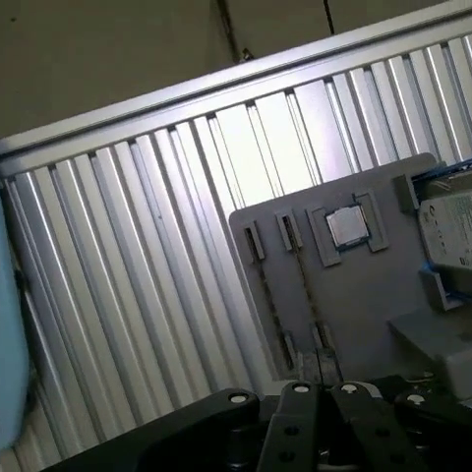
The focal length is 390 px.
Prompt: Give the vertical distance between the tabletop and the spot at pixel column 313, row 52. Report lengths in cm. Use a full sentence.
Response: The spot at pixel column 313, row 52 is 0.0 cm above the tabletop.

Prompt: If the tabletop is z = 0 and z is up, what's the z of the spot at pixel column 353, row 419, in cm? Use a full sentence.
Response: Relative to the tabletop, the height of the spot at pixel column 353, row 419 is 28.1 cm.

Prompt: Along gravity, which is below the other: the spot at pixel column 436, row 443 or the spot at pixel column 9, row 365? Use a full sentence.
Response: Of the spot at pixel column 436, row 443 and the spot at pixel column 9, row 365, the spot at pixel column 9, row 365 is lower.

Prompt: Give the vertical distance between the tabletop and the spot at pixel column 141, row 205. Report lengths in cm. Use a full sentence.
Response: Relative to the tabletop, the height of the spot at pixel column 141, row 205 is 0.0 cm.

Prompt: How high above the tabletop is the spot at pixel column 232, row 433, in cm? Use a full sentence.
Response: Measured up from the tabletop, the spot at pixel column 232, row 433 is at 27.4 cm.

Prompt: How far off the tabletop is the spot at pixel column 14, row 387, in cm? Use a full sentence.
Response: The spot at pixel column 14, row 387 is 3.6 cm above the tabletop.

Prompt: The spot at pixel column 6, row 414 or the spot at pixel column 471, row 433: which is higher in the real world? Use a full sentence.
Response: Of the spot at pixel column 6, row 414 and the spot at pixel column 471, row 433, the spot at pixel column 471, row 433 is higher.

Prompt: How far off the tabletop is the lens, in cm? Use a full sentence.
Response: The lens's height over the tabletop is 37.5 cm.

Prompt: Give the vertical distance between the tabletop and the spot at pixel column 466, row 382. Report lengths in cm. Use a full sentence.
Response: Measured up from the tabletop, the spot at pixel column 466, row 382 is at 14.2 cm.

